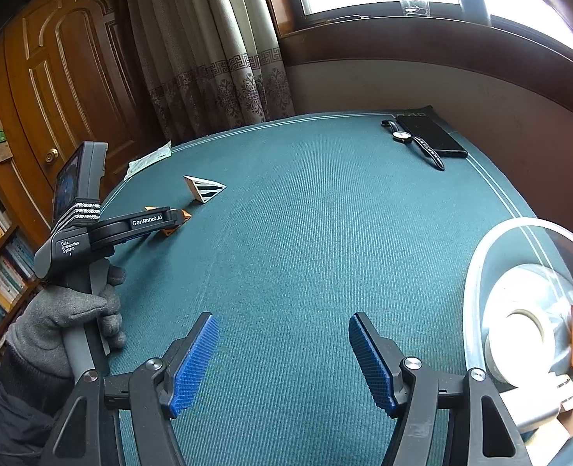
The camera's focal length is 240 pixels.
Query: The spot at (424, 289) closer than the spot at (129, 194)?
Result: Yes
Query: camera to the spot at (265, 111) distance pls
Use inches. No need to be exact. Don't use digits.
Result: Twenty-eight inches
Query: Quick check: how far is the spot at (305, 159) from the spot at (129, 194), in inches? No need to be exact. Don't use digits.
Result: Fifteen inches
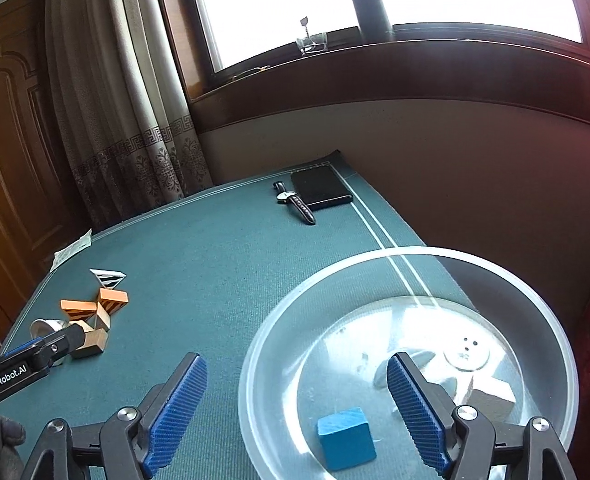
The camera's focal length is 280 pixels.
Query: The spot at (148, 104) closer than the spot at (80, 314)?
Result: No
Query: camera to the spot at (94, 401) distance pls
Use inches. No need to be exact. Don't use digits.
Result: Eight inches
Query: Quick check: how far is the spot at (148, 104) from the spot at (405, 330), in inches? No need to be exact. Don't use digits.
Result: Thirty-four inches
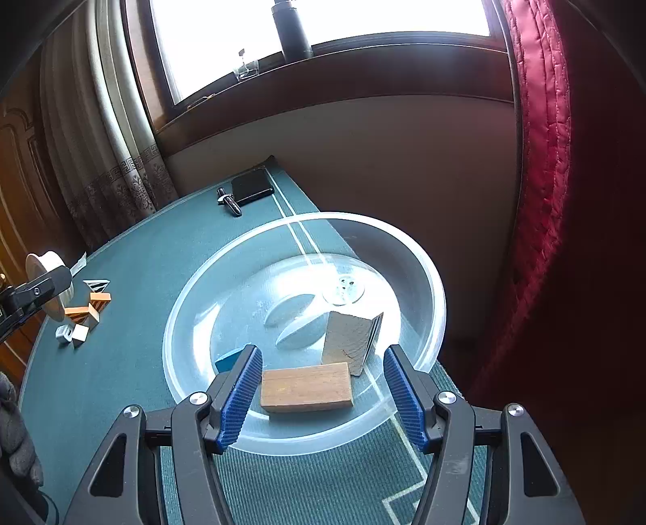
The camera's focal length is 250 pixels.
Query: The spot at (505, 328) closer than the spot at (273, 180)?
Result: Yes
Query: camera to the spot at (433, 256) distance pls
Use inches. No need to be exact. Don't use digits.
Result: Twenty-four inches
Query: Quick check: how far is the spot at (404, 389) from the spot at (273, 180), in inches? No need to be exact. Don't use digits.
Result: Nineteen inches
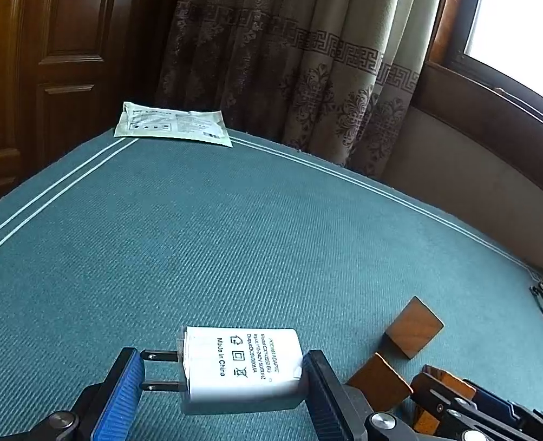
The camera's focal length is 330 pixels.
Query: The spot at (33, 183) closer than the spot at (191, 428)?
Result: No
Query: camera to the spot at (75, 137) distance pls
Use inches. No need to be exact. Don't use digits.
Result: Thirty-two inches
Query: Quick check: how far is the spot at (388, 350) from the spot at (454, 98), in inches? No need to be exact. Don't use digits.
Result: Twenty-three inches
